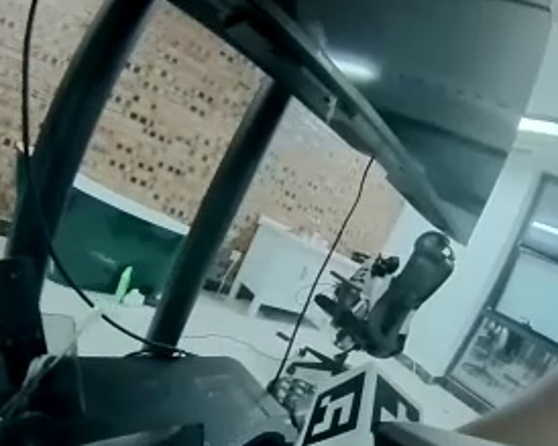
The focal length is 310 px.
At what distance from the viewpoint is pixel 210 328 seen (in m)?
1.99

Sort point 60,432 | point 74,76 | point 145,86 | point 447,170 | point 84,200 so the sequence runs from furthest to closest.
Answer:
point 145,86, point 84,200, point 447,170, point 74,76, point 60,432

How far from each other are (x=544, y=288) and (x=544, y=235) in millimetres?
584

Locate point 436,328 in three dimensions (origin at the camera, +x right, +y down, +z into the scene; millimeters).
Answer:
(1742, 1119, 2990)

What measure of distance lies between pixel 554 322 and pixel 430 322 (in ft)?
4.32

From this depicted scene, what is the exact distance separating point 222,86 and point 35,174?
2364 millimetres

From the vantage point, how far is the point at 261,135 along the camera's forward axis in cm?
40.0

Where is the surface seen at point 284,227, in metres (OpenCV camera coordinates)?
(0.047, 0.035, 2.923)

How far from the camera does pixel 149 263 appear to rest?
1.89m

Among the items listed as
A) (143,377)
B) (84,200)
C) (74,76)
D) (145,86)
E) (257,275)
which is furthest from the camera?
(257,275)

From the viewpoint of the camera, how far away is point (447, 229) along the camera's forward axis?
597 mm

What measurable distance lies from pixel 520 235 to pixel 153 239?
140.34 inches

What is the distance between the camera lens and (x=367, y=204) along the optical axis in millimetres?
3497

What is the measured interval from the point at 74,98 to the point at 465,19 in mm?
484

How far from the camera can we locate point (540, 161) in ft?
9.29

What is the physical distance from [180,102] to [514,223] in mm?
3384

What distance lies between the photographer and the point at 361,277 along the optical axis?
1904mm

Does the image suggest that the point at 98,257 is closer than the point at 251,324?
Yes

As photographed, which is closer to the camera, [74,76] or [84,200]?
[74,76]

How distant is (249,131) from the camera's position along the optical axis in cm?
40.0

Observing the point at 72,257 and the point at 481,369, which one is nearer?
the point at 72,257

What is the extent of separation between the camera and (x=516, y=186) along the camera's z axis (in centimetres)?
293.1

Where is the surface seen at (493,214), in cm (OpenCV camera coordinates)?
(236.3, -16.9, 301.0)
